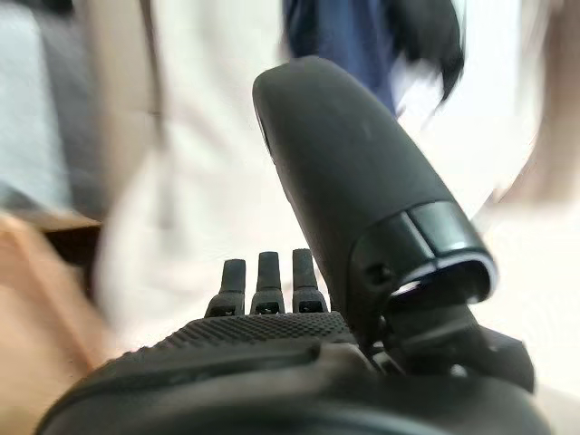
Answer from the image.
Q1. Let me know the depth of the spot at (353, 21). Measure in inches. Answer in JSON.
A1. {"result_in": 12.8}

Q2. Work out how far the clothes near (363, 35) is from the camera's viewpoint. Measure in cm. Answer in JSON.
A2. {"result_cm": 33.5}

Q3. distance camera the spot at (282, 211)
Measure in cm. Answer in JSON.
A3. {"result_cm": 42.7}

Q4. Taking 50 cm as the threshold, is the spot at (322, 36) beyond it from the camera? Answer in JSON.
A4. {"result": false}

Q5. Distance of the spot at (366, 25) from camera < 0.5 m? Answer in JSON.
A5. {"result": true}

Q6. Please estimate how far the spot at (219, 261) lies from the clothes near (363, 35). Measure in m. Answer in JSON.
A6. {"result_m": 0.365}

